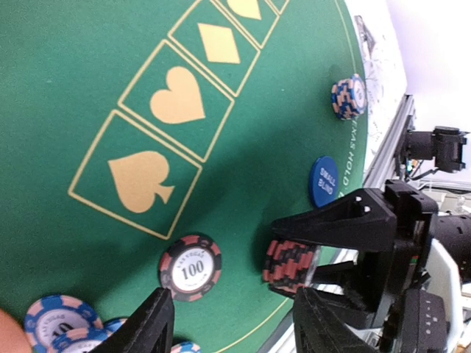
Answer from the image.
Prompt: How far does the TCP still need to travel forward to reach the level of the blue disc at pixel [324, 172]? Measure in mm.
Response: Roughly 130 mm.

Prompt: Do we move right or left to line up with the blue disc at pixel [324, 172]?
Response: Confirmed: right.

